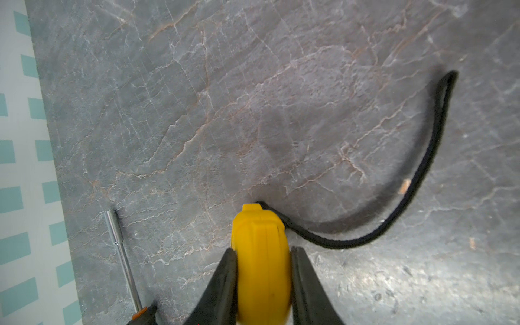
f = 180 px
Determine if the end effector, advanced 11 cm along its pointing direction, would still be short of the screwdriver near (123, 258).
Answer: no
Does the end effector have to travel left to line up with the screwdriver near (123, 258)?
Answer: yes
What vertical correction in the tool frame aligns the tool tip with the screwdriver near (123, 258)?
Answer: 8.4 cm down
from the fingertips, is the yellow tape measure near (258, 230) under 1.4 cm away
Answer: no
